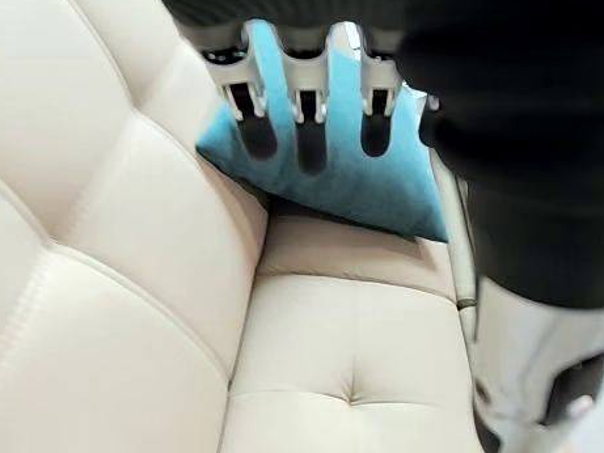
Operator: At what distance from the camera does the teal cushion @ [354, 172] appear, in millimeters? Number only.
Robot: 661
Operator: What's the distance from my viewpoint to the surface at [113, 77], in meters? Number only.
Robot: 0.438
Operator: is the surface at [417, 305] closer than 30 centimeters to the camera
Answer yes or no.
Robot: No
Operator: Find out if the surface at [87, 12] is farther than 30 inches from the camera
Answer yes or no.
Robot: No
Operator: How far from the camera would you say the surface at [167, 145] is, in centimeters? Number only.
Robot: 49.7
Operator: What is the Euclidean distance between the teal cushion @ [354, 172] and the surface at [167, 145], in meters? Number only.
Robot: 0.295
